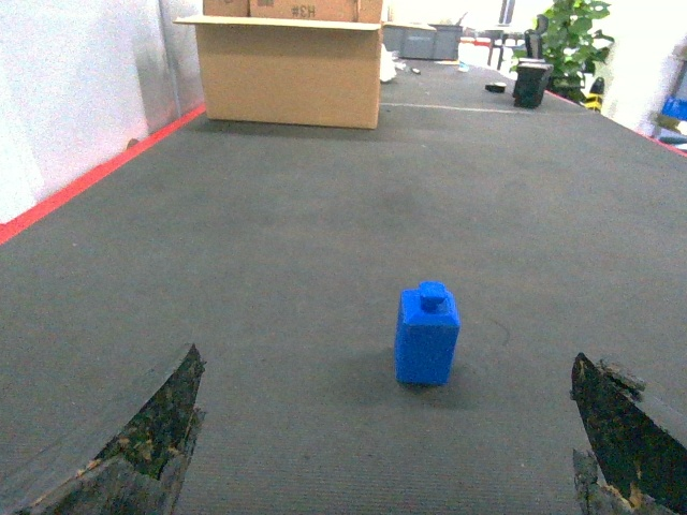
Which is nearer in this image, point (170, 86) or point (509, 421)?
point (509, 421)

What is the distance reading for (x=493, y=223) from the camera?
2.229 ft

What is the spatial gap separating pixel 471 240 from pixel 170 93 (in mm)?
942

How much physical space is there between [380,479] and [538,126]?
1.242 meters

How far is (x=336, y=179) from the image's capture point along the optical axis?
0.816 meters

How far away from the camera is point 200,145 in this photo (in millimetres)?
976

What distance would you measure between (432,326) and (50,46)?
0.791 m

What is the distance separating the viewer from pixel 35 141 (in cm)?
69.3

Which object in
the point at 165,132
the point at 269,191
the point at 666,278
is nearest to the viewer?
the point at 666,278

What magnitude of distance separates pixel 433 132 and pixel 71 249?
2.941ft

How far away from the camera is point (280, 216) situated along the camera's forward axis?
0.669 metres

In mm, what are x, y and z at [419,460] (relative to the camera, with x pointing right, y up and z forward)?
(48, -143, 319)

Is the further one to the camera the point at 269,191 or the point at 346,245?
the point at 269,191

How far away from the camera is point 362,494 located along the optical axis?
0.297 meters

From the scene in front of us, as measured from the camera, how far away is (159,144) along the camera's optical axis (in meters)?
0.971

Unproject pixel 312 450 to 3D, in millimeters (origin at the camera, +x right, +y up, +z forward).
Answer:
(-31, -137, 323)

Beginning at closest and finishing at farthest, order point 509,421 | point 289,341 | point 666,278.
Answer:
point 509,421, point 289,341, point 666,278

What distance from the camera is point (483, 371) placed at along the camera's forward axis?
0.395 metres

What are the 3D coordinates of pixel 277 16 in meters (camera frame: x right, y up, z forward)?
(-0.185, 0.610, 1.043)

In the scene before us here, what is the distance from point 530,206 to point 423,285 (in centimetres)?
47.8

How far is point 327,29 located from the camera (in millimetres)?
1021

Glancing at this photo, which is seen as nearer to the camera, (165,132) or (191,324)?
(191,324)

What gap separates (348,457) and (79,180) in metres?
0.753
